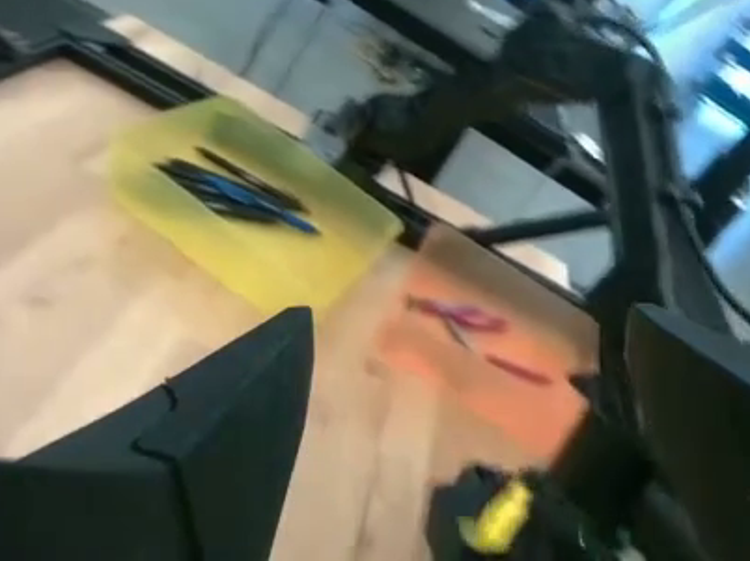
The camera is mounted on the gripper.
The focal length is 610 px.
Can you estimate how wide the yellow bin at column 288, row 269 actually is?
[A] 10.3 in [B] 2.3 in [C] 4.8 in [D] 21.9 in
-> [A]
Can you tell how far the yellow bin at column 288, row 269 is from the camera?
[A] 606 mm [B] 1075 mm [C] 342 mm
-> [A]
